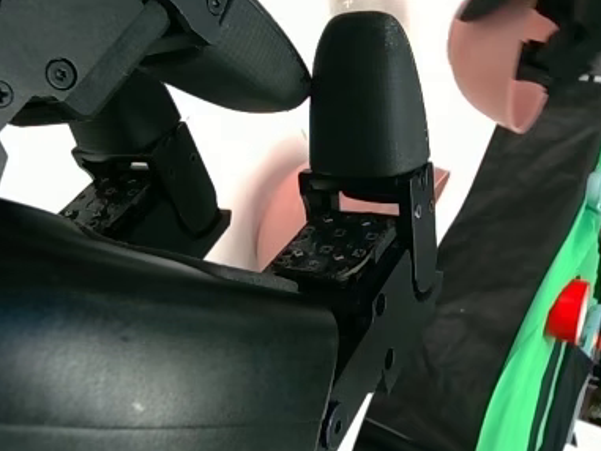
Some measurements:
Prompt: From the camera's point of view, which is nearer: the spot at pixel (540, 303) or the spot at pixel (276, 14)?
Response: spot at pixel (276, 14)

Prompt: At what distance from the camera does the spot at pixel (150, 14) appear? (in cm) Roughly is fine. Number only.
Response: 9

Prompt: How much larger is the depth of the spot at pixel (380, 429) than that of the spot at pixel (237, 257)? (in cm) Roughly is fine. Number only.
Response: 49

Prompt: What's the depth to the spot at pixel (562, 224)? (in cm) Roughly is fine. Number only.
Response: 92

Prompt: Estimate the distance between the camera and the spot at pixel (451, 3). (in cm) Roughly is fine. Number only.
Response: 57

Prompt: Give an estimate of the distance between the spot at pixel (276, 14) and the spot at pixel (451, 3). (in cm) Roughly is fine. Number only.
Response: 29

